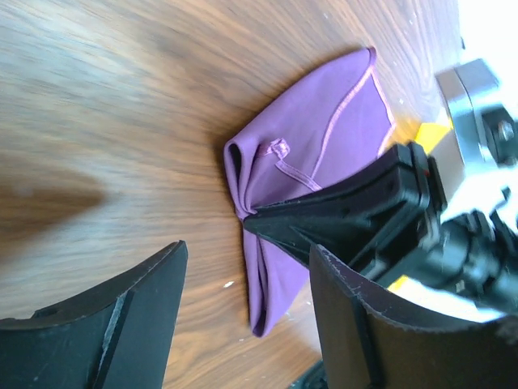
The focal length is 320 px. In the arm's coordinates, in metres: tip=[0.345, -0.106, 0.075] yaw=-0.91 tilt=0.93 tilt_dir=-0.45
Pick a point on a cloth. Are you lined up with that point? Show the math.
Cloth: pixel (329, 125)
Spot straight below the gripper: (163, 205)
Offset right in the image ≈ 0.192 m
Offset up in the image ≈ 0.011 m
Image right, in the arm's axes = (cos(yaw), sin(yaw)) = (cos(-0.91), sin(-0.91)) = (0.614, -0.790)
Image up, in the arm's axes = (-sin(yaw), cos(yaw)) = (0.790, 0.614)
Move = offset right · image right + offset up · image up = 0.192 · (0.614, -0.790) + 0.011 · (0.790, 0.614) = (0.127, -0.145) m
Goal = tip + move = (0.345, -0.106) + (0.127, -0.145) = (0.472, -0.251) m
Distance to move = √(0.127² + (-0.145)²) = 0.193 m
Lined up (within 0.02 m)? 0.193 ≥ 0.02, so no
